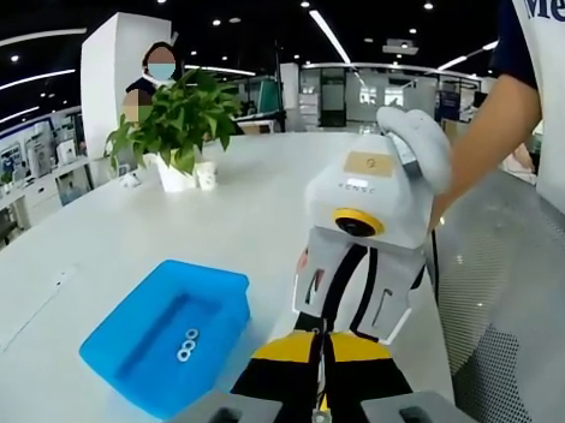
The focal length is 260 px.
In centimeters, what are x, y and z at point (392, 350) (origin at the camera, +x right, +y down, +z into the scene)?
(10.1, 13.4, 19.9)

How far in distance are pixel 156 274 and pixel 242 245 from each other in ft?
0.54

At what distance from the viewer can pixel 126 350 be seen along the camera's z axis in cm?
20.3

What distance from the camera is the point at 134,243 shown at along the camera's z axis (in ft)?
1.44

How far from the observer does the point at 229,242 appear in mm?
421

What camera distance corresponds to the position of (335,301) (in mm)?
167

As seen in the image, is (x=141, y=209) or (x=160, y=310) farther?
(x=141, y=209)

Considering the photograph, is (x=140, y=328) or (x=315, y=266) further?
(x=140, y=328)

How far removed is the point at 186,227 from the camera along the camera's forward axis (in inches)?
19.11

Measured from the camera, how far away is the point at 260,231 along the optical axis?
44.8 centimetres

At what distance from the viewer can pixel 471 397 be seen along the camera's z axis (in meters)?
0.13

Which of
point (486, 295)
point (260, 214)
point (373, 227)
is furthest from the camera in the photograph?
point (260, 214)

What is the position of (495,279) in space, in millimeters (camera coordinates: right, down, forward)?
(237, 77, 202)

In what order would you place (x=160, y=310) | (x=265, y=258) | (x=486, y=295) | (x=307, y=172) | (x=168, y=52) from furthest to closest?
1. (x=168, y=52)
2. (x=307, y=172)
3. (x=265, y=258)
4. (x=160, y=310)
5. (x=486, y=295)

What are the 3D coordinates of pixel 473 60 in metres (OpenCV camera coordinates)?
(3.812, -3.266, 3.452)

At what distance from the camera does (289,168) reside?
32.57 inches

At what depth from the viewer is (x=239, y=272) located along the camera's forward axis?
34.4cm

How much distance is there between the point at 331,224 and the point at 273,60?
1956 millimetres

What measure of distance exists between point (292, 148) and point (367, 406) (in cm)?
117.5

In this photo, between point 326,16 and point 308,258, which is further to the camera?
point 326,16

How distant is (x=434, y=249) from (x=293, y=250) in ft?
0.70

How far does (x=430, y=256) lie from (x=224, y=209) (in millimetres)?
423

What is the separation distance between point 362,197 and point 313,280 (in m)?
0.08
